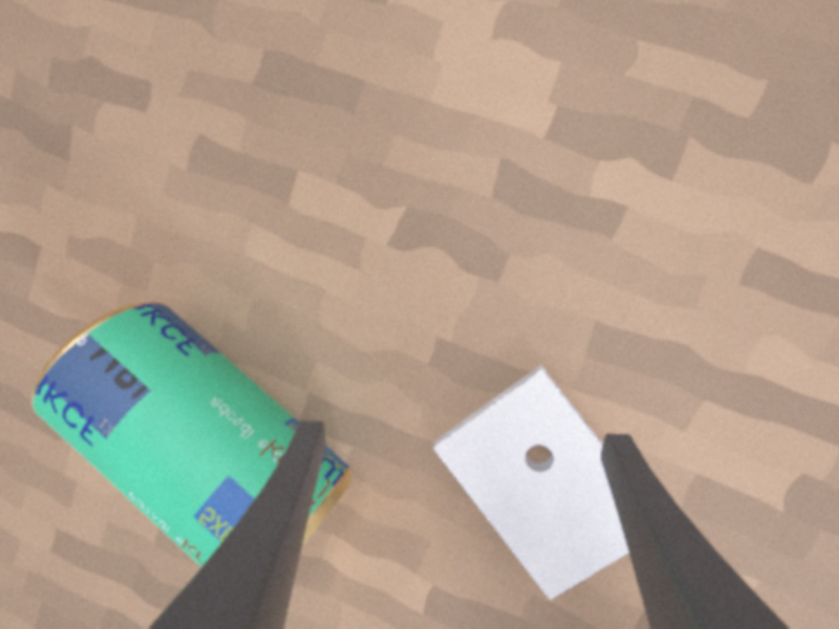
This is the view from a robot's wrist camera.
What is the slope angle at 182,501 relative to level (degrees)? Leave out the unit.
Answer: 2
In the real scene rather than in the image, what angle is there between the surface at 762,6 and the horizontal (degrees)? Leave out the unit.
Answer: 0
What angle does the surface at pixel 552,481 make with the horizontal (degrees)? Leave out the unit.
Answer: 1
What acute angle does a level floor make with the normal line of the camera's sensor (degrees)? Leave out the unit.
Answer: 77
